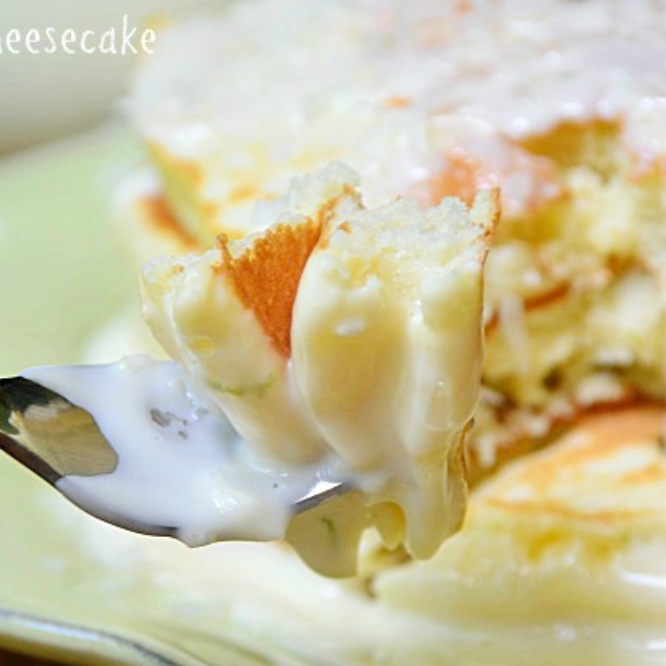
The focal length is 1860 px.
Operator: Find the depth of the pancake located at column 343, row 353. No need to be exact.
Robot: 19 centimeters
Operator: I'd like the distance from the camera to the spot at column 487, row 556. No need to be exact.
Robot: 23 centimeters
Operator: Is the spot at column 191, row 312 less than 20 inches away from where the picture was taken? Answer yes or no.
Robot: Yes
